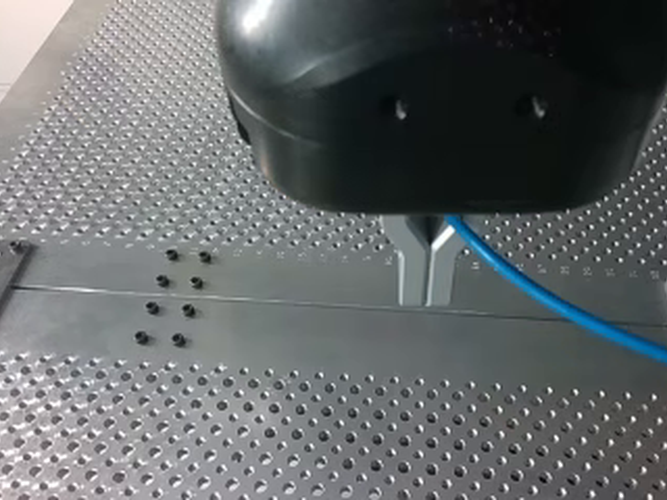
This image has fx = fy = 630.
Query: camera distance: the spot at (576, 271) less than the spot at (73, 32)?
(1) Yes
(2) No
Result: (1)
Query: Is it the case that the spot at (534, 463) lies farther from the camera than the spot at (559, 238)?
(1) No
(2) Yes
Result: (1)
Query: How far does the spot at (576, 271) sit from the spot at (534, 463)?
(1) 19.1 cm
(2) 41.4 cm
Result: (1)
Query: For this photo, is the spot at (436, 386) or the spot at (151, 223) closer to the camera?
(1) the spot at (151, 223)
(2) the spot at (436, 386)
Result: (2)
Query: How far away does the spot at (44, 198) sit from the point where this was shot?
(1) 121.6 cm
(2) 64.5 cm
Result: (2)
